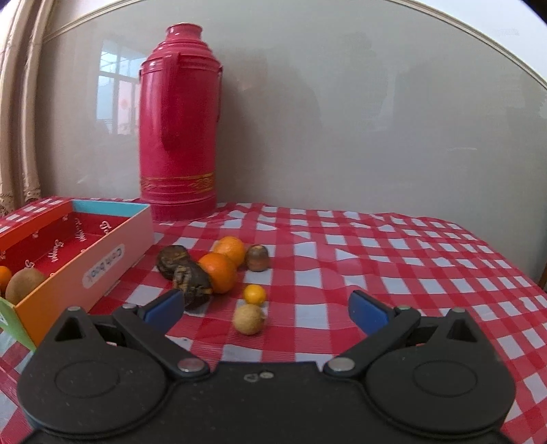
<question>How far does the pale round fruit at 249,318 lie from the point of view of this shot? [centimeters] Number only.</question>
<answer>18.6</answer>
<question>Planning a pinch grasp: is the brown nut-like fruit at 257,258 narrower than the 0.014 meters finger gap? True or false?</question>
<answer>False</answer>
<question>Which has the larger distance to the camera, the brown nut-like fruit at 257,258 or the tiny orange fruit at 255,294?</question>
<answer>brown nut-like fruit</answer>
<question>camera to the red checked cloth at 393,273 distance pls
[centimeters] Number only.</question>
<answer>29.0</answer>
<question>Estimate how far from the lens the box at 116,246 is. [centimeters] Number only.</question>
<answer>23.7</answer>
